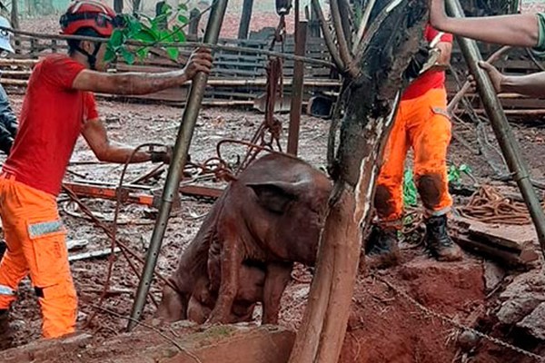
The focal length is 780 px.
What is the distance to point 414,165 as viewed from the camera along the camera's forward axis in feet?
18.7

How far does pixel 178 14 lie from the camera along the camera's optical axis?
3.59 m

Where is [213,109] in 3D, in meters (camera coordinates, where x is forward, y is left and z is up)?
(18.11, 1.36, 1.68)

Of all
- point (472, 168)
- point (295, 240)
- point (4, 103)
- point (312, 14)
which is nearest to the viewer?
point (295, 240)

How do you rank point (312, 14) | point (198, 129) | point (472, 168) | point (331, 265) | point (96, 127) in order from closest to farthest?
1. point (331, 265)
2. point (96, 127)
3. point (472, 168)
4. point (198, 129)
5. point (312, 14)

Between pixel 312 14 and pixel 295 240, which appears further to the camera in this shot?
pixel 312 14

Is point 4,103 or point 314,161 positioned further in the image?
point 314,161

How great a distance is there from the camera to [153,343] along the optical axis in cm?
309

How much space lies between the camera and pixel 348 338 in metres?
5.21

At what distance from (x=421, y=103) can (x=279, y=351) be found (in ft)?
9.23

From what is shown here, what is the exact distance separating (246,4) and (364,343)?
15171 millimetres

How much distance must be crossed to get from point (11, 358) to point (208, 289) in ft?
6.06

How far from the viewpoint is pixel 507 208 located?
6543 millimetres

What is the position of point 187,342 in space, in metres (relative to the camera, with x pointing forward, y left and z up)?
(3.09, 0.34, -0.64)

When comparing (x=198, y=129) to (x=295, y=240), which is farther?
(x=198, y=129)

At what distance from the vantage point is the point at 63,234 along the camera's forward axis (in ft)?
14.6

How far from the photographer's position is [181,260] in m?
5.01

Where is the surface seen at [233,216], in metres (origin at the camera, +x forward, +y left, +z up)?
(4.39, 0.22, -0.20)

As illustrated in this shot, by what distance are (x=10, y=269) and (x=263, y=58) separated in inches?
550

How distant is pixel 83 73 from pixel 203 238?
4.05ft

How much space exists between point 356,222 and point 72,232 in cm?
535

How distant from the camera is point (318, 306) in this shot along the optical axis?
280cm

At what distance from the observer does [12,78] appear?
18.1m
